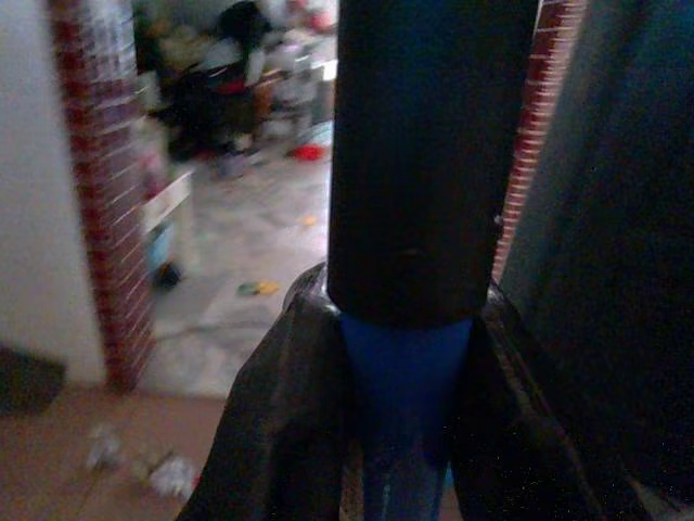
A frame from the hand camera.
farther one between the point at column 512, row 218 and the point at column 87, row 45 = the point at column 512, row 218
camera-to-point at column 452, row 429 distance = 7.6 centimetres
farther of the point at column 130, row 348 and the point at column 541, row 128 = the point at column 130, row 348
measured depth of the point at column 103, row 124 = 88.8 centimetres
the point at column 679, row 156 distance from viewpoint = 84.0 centimetres
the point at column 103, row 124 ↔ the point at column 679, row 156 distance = 112.1 centimetres
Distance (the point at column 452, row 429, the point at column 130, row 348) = 120.7 centimetres
